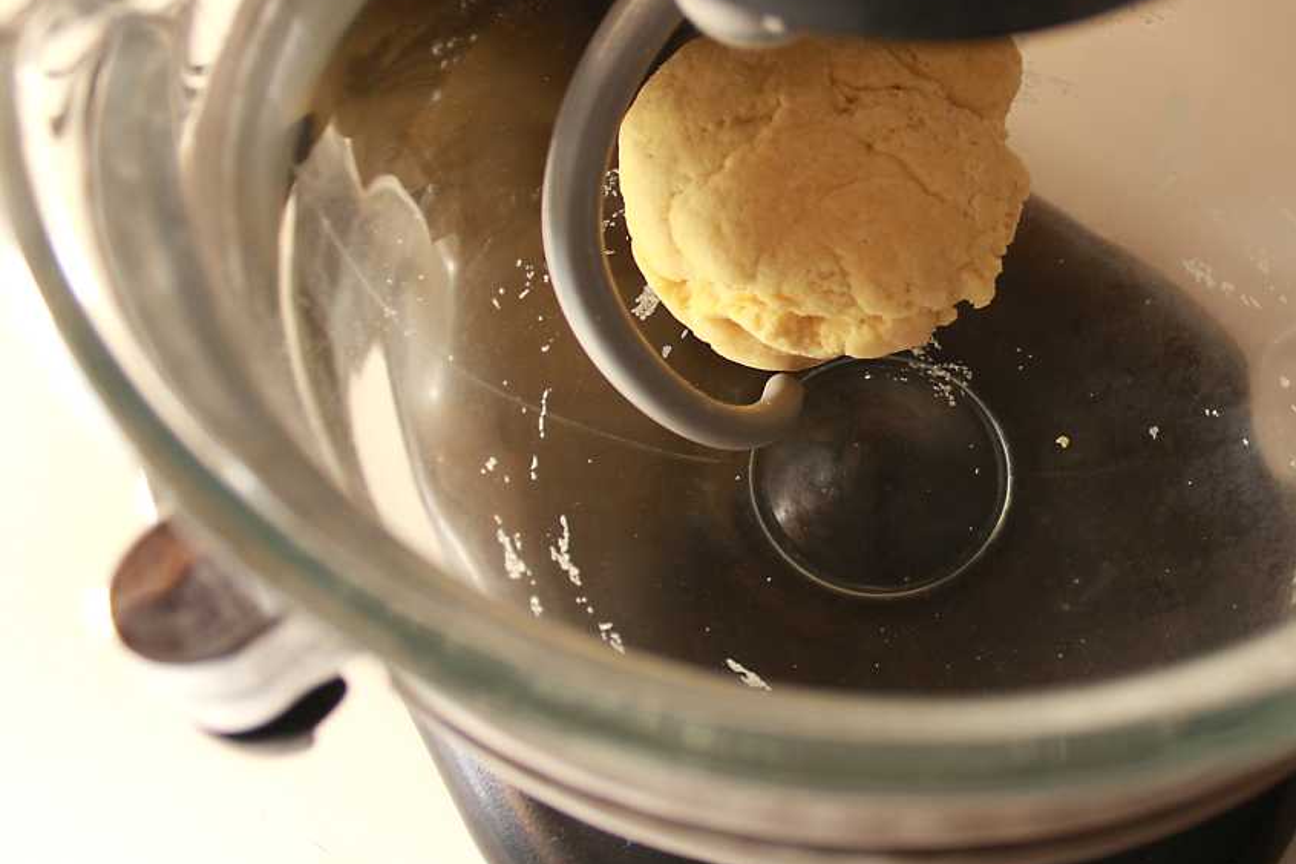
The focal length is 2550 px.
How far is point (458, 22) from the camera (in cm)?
48.1
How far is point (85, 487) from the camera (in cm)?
52.2
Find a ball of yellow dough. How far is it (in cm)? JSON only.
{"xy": [821, 190], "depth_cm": 49.8}
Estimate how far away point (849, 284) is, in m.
0.50
